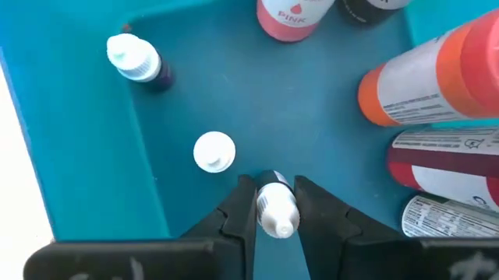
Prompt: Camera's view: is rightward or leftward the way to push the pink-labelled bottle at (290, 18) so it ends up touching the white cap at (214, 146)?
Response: leftward

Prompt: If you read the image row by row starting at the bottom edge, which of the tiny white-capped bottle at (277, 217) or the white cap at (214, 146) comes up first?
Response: the tiny white-capped bottle

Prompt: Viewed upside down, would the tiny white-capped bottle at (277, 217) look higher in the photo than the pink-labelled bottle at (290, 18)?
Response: yes

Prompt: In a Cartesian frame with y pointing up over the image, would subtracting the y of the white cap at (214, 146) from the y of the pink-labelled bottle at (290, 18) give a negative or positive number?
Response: positive

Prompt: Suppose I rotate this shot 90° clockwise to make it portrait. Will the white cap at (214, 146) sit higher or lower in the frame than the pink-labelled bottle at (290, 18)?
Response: higher

